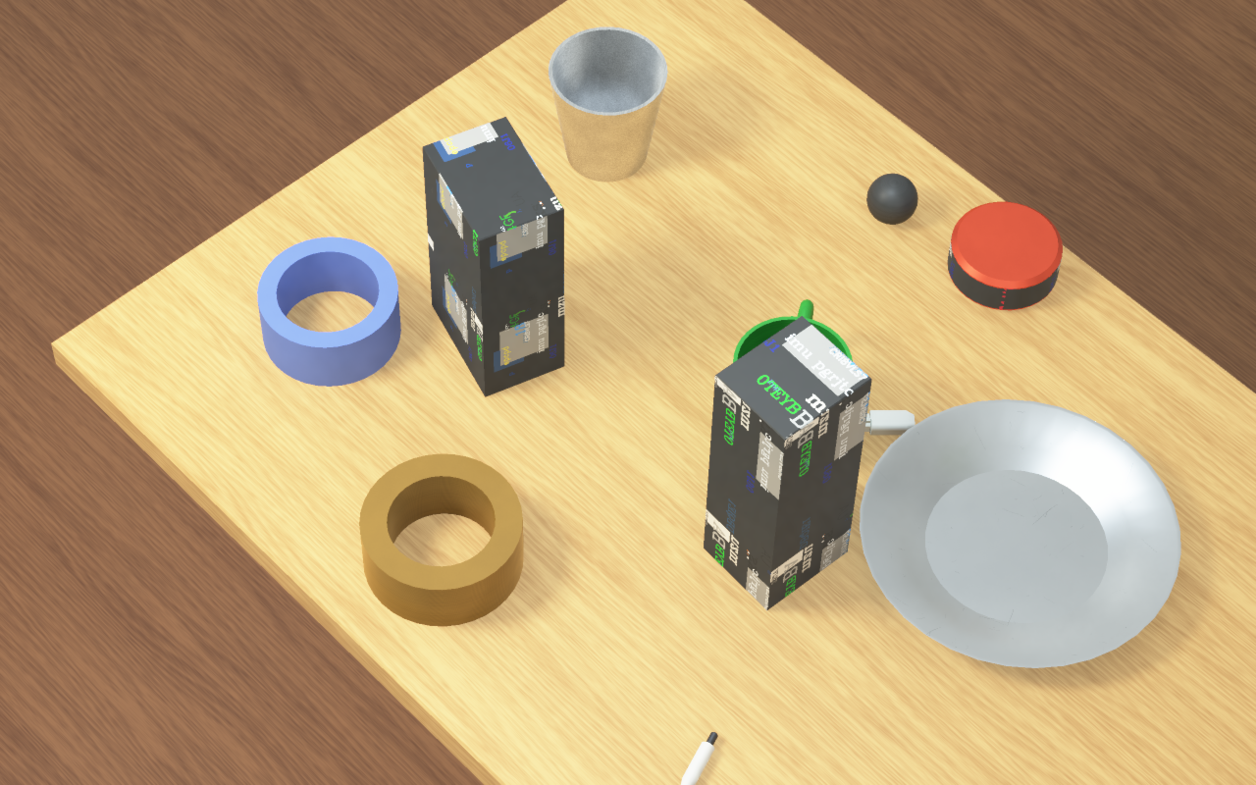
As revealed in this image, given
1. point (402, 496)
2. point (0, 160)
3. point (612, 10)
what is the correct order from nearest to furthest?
point (402, 496)
point (612, 10)
point (0, 160)

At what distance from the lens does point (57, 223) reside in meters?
3.07

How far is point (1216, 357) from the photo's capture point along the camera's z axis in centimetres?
298.7

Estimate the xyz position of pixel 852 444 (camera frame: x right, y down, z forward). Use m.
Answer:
(0.151, 0.035, 1.970)

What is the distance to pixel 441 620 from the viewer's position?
2.04 metres

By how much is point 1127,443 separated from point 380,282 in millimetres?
562

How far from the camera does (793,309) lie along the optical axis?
2.22 m

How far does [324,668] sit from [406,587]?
2.494 ft

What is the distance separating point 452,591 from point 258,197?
1.16m

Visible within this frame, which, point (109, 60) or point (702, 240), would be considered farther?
point (109, 60)

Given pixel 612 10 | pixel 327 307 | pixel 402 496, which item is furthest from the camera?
pixel 612 10

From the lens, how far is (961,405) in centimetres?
213.8

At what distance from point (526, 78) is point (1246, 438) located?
2.108ft

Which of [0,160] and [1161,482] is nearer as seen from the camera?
[1161,482]

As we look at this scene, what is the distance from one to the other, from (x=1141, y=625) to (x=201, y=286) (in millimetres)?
750

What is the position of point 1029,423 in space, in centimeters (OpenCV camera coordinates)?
(29.5, 2.3, 213.8)

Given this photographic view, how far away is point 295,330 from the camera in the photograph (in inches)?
84.24

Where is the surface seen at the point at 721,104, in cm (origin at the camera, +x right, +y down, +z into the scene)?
(7.5, -23.1, 234.1)

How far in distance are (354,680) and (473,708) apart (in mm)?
753

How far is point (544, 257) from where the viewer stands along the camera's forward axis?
2.07 m

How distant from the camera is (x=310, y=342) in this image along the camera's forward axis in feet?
7.00

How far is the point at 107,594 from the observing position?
2.80 meters

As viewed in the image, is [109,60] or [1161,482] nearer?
[1161,482]
